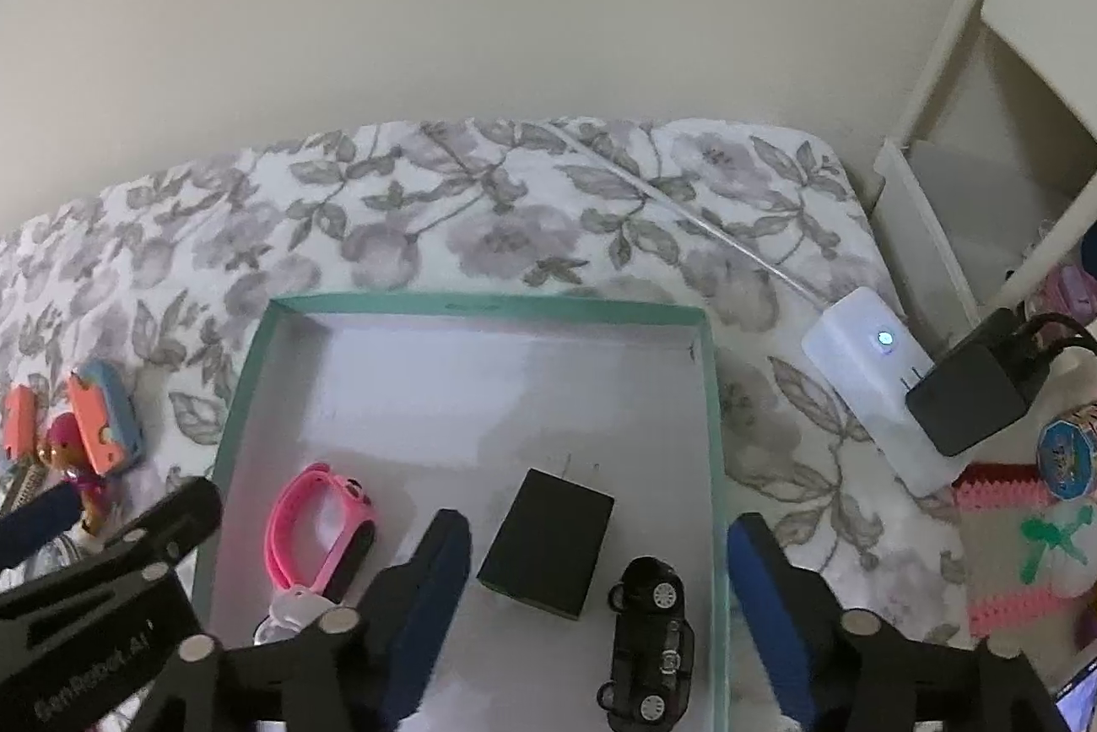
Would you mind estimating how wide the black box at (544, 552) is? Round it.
I'd estimate 0.04m.
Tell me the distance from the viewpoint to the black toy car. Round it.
About 0.17m from the camera.
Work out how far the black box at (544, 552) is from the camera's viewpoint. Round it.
Around 0.19m.
